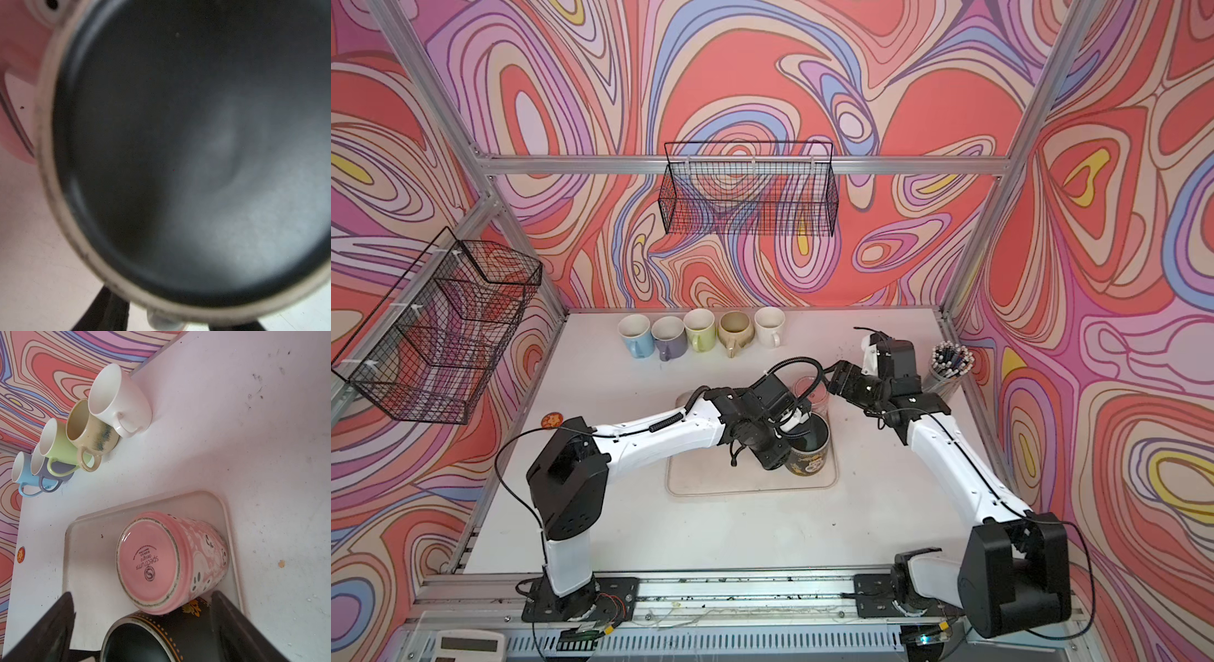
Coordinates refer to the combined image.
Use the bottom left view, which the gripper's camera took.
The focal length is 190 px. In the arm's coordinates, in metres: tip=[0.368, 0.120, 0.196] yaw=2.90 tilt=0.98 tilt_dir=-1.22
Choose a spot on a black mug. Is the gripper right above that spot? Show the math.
Black mug: at (171, 620)
Where the gripper would land: (197, 583)
Offset right in the image ≈ -0.035 m
Offset up in the image ≈ -0.033 m
Image right, in the arm's axes = (cos(yaw), sin(yaw)) = (cos(2.90), sin(2.90)) = (-0.971, 0.239)
Image up, in the arm's axes = (-sin(yaw), cos(yaw)) = (-0.239, -0.971)
Move = offset right * image right + offset up * image up = -0.035 * (-0.971, 0.239) + (-0.033) * (-0.239, -0.971) = (0.042, 0.024) m
New position = tip + move = (0.368, 0.120) + (0.042, 0.024) = (0.410, 0.144) m
Length of the move = sqrt(0.042^2 + 0.024^2) = 0.048 m
Lined up (within 0.02 m)? 0.048 >= 0.02, so no
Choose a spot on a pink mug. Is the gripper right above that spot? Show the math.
Pink mug: at (151, 557)
Where the gripper would land: (197, 583)
Offset right in the image ≈ -0.038 m
Offset up in the image ≈ 0.020 m
Image right, in the arm's axes = (cos(yaw), sin(yaw)) = (cos(2.90), sin(2.90)) = (-0.971, 0.239)
Image up, in the arm's axes = (-sin(yaw), cos(yaw)) = (-0.239, -0.971)
Move = offset right * image right + offset up * image up = -0.038 * (-0.971, 0.239) + 0.020 * (-0.239, -0.971) = (0.032, -0.029) m
New position = tip + move = (0.368, 0.120) + (0.032, -0.029) = (0.400, 0.091) m
Length of the move = sqrt(0.032^2 + (-0.029)^2) = 0.043 m
Lined up (within 0.02 m)? 0.043 >= 0.02, so no
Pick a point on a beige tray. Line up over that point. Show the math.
Beige tray: at (91, 545)
Where the gripper would land: (197, 583)
Offset right in the image ≈ -0.279 m
Offset up in the image ≈ 0.040 m
Image right, in the arm's axes = (cos(yaw), sin(yaw)) = (cos(2.90), sin(2.90)) = (-0.971, 0.239)
Image up, in the arm's axes = (-sin(yaw), cos(yaw)) = (-0.239, -0.971)
Move = offset right * image right + offset up * image up = -0.279 * (-0.971, 0.239) + 0.040 * (-0.239, -0.971) = (0.261, -0.106) m
New position = tip + move = (0.368, 0.120) + (0.261, -0.106) = (0.629, 0.014) m
Length of the move = sqrt(0.261^2 + (-0.106)^2) = 0.282 m
Lined up before moving (within 0.02 m)? 0.282 >= 0.02, so no
